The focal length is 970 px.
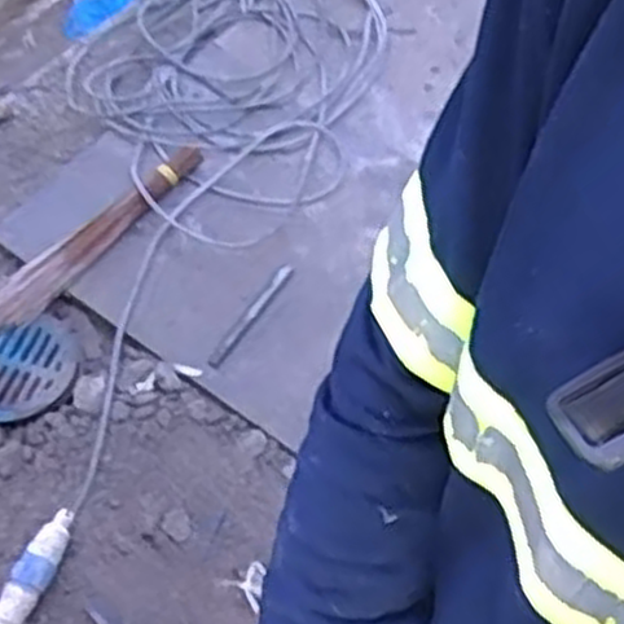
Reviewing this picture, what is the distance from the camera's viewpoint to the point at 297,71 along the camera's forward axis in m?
1.84

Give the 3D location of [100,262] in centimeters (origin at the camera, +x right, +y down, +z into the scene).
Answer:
(-34.9, -8.2, 161.9)

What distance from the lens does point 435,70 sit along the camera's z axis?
72.42 inches

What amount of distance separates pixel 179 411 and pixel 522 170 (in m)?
1.27

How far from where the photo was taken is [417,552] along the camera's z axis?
1.419 feet

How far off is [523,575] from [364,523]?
11.0cm

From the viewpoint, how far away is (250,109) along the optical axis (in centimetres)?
179.7

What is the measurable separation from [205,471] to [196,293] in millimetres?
308

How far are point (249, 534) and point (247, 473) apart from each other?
9.3 cm

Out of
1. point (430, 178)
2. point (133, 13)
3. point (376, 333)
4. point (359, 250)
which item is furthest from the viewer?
point (133, 13)

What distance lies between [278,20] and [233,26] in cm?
9.0

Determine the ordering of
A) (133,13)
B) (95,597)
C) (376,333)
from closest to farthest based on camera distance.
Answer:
(376,333) → (95,597) → (133,13)

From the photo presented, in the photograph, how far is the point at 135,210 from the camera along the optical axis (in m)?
1.65

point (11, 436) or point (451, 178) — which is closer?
point (451, 178)

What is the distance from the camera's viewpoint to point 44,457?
4.891 feet

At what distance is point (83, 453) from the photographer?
1.49 meters

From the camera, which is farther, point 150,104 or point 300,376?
point 150,104

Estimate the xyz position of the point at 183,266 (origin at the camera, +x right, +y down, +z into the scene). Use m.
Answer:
(-0.214, -0.076, 1.629)

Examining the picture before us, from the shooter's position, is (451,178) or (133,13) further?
(133,13)

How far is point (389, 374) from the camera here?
0.43m

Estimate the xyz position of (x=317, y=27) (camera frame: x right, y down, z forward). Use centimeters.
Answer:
(1.2, -55.6, 191.4)

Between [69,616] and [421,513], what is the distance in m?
1.07

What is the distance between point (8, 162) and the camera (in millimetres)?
1762
